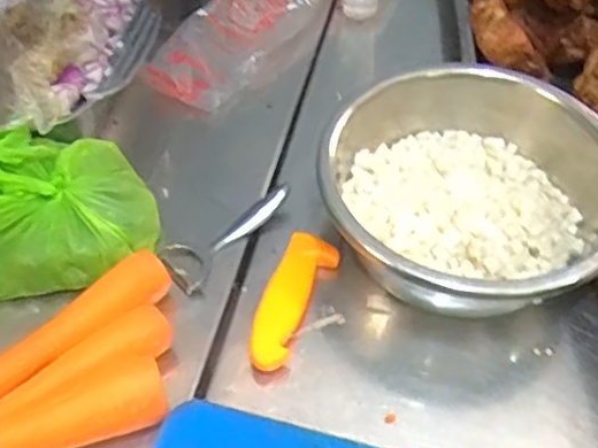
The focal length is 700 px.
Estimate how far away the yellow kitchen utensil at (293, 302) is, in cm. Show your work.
Endpoints: (321, 239), (255, 370)
True span ~ 12.8 cm
Span in the image = sqrt((321 - 255)**2 + (370 - 239)**2) = 147 px
Distance from the camera = focal length * true span / span in the image = 700 * 12.8 / 147 = 61.0 cm
